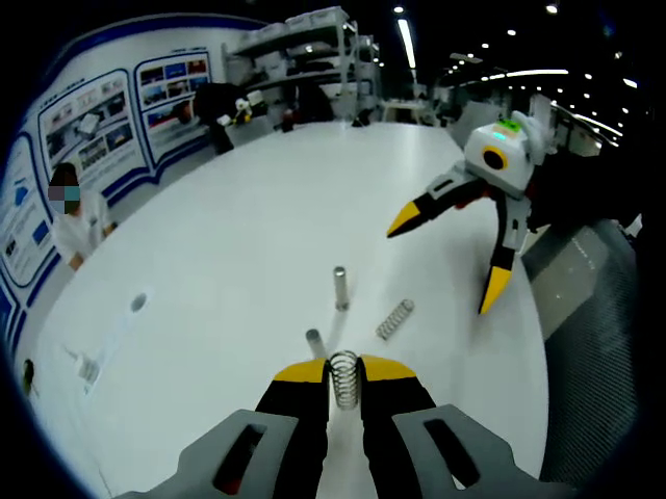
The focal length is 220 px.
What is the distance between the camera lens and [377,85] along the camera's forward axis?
2.57 metres

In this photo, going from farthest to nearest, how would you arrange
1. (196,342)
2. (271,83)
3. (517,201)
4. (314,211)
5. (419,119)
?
(419,119) → (271,83) → (314,211) → (196,342) → (517,201)

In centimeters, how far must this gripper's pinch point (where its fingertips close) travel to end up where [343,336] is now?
11.2

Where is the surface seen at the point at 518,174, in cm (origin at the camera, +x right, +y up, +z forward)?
(17.0, 7.6, 14.5)

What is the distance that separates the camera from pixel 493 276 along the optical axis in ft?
0.56

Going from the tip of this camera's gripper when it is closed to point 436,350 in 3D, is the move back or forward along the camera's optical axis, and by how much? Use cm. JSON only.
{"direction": "forward", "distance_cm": 8.3}

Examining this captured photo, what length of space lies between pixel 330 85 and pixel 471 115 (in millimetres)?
2645

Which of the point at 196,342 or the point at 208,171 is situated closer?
the point at 196,342

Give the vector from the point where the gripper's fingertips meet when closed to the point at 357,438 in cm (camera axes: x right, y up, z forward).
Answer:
(1.3, -10.1, 2.6)

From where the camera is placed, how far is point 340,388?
4.31 inches

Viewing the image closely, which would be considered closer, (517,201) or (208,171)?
(517,201)

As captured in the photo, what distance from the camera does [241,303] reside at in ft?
0.86

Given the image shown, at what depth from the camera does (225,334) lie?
0.23m

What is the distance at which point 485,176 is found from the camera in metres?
0.19

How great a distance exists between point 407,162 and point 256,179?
0.47 meters

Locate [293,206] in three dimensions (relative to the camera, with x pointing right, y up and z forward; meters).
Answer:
(-0.092, 0.101, 0.447)

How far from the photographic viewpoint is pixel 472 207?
0.41 meters

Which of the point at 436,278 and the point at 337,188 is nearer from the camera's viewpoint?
the point at 436,278

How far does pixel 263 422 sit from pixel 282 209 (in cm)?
42.7

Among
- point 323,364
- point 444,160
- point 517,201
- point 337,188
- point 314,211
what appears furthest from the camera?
point 444,160

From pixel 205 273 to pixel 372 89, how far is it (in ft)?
11.03

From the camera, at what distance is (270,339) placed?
22.4cm

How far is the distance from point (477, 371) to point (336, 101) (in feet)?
8.08

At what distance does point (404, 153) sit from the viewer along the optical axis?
0.72m

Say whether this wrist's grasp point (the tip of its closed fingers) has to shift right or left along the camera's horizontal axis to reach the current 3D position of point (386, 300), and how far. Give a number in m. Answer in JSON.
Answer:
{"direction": "right", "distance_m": 0.054}

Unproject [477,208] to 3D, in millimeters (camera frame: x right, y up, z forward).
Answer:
(305, 102, 408)

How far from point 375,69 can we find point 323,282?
3.48m
